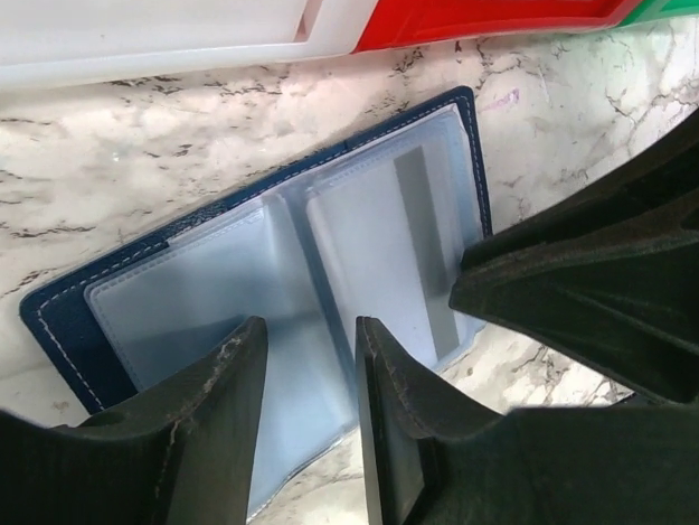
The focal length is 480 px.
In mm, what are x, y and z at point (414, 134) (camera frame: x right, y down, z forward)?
(23, -46, 175)

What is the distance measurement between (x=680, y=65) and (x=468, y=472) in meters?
0.322

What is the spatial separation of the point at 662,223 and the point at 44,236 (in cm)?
15.7

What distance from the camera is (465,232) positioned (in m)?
0.199

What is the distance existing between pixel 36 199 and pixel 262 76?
0.068 m

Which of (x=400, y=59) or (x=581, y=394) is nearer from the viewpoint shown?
(x=400, y=59)

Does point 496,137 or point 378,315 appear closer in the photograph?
point 378,315

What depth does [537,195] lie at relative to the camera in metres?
0.228

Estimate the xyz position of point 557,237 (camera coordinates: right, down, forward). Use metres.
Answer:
(0.070, -0.008, 0.165)

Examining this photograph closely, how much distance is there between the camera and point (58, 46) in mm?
83

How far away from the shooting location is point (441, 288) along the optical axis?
0.196 m

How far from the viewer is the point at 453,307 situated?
178 mm

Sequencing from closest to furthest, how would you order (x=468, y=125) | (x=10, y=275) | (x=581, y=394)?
(x=10, y=275) → (x=468, y=125) → (x=581, y=394)

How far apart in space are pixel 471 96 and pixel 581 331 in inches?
3.75

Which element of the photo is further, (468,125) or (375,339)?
(468,125)

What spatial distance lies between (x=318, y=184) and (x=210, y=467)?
9.8 cm

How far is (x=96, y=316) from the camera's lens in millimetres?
126

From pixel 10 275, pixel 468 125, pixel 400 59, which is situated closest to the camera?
pixel 10 275

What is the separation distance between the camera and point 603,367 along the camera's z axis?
0.159 m

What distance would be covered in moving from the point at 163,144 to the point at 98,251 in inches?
1.28

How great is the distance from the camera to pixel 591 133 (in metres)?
0.242

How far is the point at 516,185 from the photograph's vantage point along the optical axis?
217 mm

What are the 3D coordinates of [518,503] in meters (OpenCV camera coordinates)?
(0.013, 0.018, 0.036)
